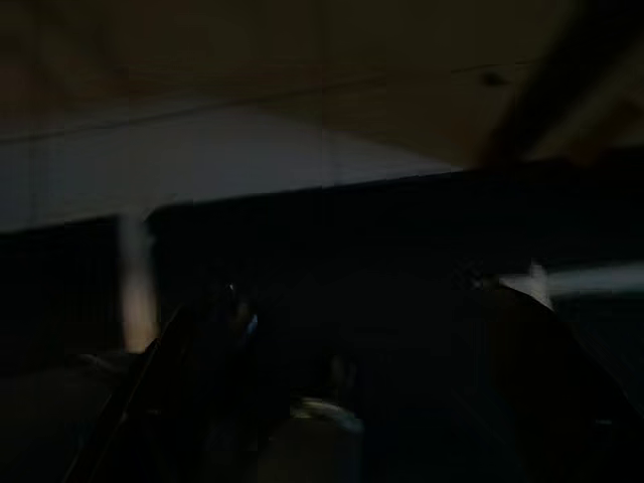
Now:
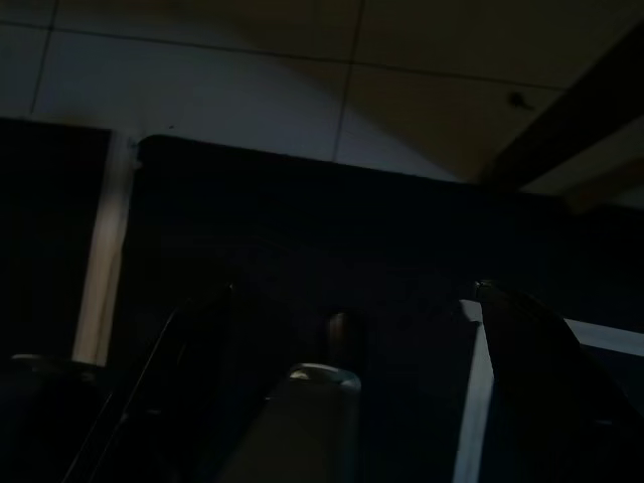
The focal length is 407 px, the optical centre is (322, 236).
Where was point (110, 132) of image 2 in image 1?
[115, 218]
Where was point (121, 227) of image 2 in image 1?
[148, 306]
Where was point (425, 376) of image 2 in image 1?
[489, 367]
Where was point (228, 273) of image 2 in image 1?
[265, 320]
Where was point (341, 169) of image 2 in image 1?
[346, 190]
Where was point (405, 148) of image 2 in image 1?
[400, 153]
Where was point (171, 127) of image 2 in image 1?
[172, 196]
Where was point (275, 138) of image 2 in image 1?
[274, 179]
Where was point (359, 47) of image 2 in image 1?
[329, 74]
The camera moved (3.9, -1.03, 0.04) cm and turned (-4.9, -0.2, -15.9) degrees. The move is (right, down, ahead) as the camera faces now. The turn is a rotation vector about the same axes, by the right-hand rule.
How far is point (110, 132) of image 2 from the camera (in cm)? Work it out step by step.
Same point in image 1: (115, 218)
Lens distortion: small
Corrected for the turn = (115, 218) rotated by (4.9, 0.2, 15.9) degrees = (132, 127)
Shift in x = 132 - 110 = 22 px
Pixels from centre = 132 - 322 = -190 px
Depth = (focal length * move right - pixels from centre * move ahead) / shift = (407 * 3.9 - (-190) * 0.04) / 22 = (1587.3 - (-7.6)) / 22 = 1594.9 / 22 = 72.5 cm
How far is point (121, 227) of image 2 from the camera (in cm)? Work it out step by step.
Same point in image 1: (148, 306)
Lens distortion: small
Corrected for the turn = (148, 306) rotated by (4.9, 0.2, 15.9) degrees = (143, 221)
Shift in x = 143 - 121 = 22 px
Pixels from centre = 143 - 322 = -179 px
Depth = (focal length * move right - pixels from centre * move ahead) / shift = (407 * 3.9 - (-179) * 0.04) / 22 = (1587.3 - (-7.16)) / 22 = 1594.46 / 22 = 72.5 cm
